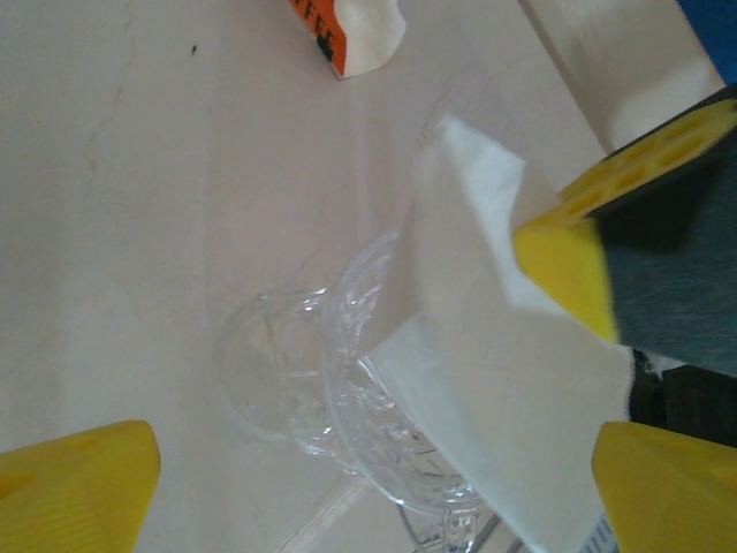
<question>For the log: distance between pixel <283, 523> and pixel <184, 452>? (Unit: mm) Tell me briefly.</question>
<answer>Roughly 81 mm in a straight line.</answer>
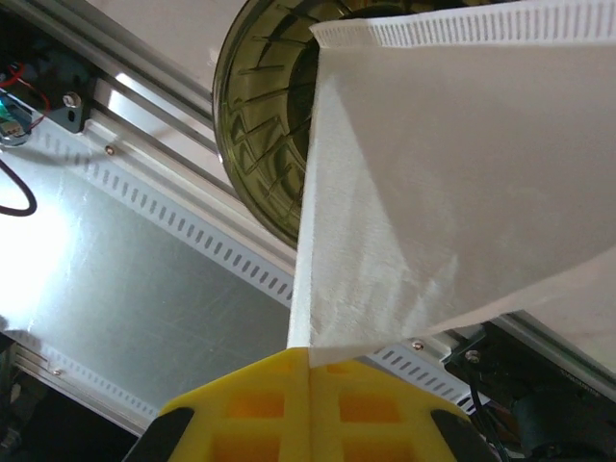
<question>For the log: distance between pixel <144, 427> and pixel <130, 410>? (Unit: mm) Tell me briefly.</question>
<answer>Roughly 43 mm in a straight line.</answer>
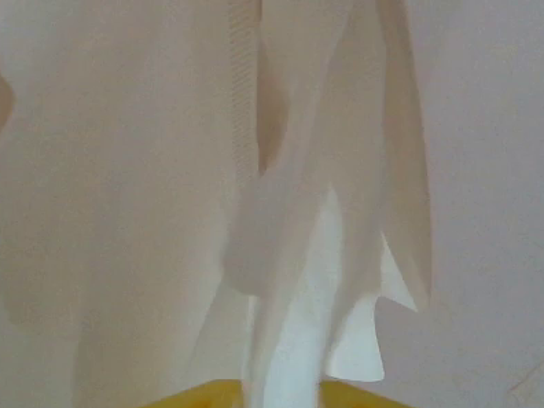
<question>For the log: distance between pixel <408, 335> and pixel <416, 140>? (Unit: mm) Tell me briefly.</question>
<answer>Roughly 73 mm in a straight line.</answer>
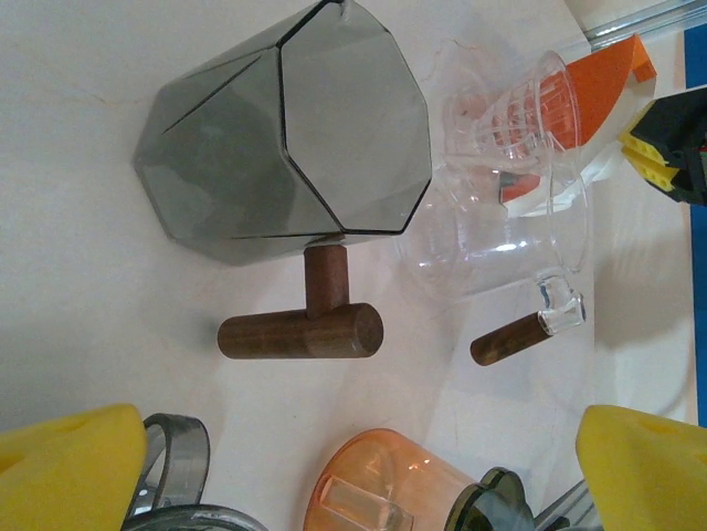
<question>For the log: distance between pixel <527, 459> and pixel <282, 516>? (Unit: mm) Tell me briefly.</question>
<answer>Roughly 345 mm in a straight line.</answer>
